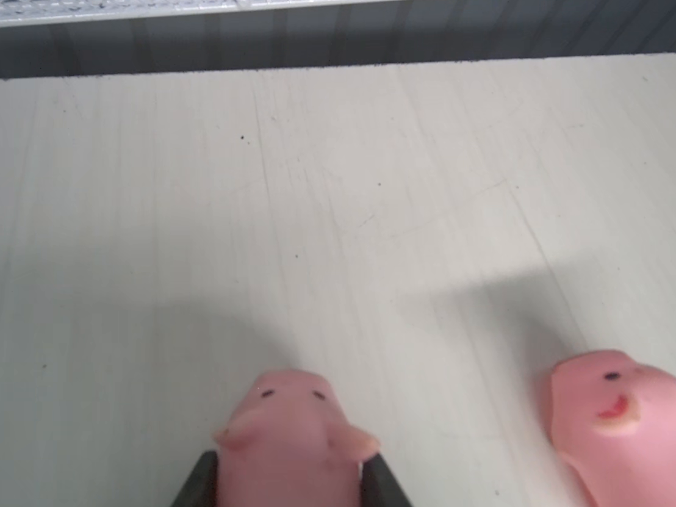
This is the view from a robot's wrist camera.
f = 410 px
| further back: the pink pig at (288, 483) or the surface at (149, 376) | The surface at (149, 376) |
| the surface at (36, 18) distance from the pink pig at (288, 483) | 7.0 inches |
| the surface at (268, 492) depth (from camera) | 3.1 inches |
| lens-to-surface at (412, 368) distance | 4.8 inches |
